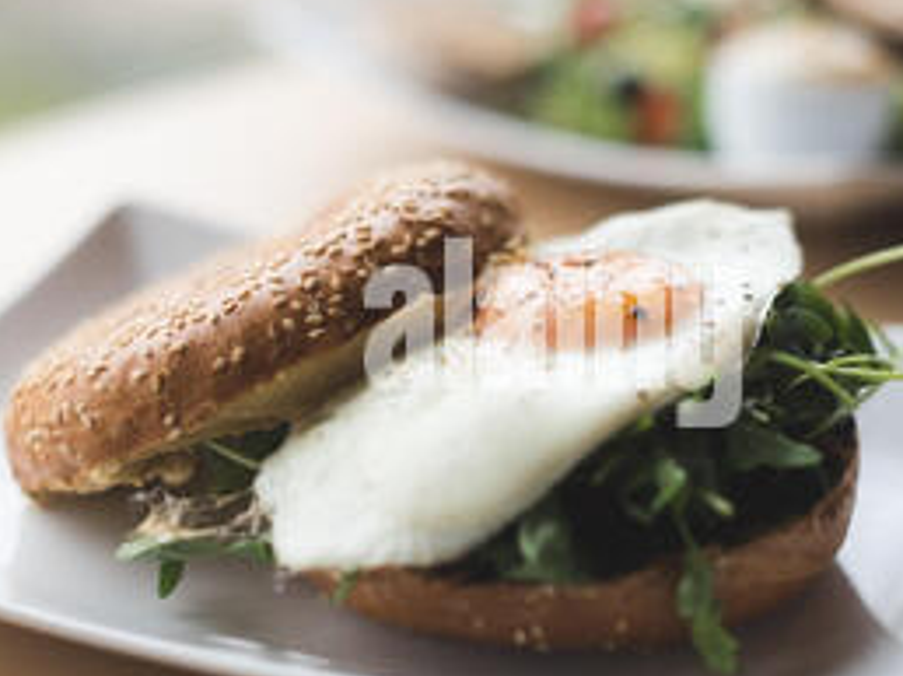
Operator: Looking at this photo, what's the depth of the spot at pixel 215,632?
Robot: Roughly 18.1 in.
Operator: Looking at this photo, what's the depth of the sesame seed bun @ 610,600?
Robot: Roughly 17.3 in.
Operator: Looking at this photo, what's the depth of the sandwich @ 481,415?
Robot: Roughly 17.2 in.
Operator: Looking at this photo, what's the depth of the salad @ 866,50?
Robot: Roughly 29.7 in.
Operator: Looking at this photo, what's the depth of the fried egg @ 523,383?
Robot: Roughly 17.6 in.
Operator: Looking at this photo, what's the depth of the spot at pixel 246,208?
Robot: Roughly 28.2 in.
